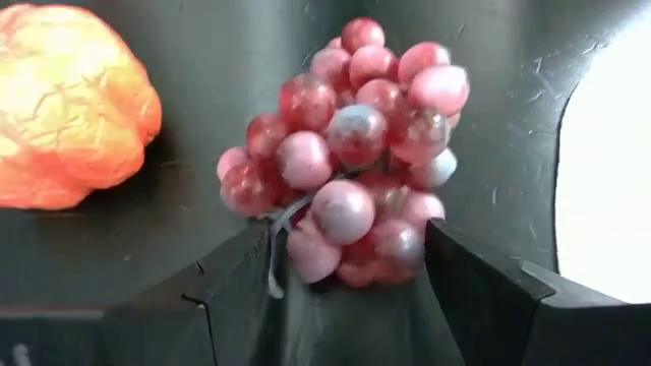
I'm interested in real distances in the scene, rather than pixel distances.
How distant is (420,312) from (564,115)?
4.69 inches

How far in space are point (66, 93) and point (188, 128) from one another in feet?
0.187

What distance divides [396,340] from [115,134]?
12.1 cm

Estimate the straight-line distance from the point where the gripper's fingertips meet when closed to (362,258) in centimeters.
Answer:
1.0

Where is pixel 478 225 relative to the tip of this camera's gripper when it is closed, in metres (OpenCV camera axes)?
(0.051, -0.001, 0.022)

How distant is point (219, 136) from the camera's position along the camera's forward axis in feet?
0.508

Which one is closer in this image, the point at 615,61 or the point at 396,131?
the point at 396,131

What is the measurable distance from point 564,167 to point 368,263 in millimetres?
105

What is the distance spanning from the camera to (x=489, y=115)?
159 mm

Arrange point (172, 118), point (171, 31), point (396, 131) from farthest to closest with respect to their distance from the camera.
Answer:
point (171, 31)
point (172, 118)
point (396, 131)

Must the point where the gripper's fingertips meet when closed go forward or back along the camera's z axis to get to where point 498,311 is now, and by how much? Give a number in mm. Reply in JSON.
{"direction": "back", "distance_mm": 42}

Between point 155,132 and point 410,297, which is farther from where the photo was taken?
point 155,132

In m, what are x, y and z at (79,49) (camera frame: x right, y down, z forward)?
(-0.082, -0.044, 0.110)

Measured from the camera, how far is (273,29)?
0.193 metres

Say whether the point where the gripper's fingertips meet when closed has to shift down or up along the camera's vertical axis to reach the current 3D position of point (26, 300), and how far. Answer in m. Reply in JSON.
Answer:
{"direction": "down", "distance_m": 0.025}

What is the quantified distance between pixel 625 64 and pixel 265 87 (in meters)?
0.190

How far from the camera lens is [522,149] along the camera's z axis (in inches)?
5.84

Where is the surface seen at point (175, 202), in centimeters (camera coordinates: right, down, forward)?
(-6.2, 0.9, 13.8)

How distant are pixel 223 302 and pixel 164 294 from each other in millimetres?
11

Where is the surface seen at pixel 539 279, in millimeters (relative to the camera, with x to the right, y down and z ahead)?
(44, 20, 66)

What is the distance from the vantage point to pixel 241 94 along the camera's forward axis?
0.168 metres

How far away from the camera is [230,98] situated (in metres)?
0.167

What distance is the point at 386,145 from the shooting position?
10.0 centimetres

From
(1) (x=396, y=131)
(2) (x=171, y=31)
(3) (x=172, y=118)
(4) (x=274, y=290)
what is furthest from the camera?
(2) (x=171, y=31)

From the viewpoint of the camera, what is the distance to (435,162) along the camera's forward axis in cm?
10.8

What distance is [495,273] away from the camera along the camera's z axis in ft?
0.224

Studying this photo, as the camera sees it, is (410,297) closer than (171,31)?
Yes
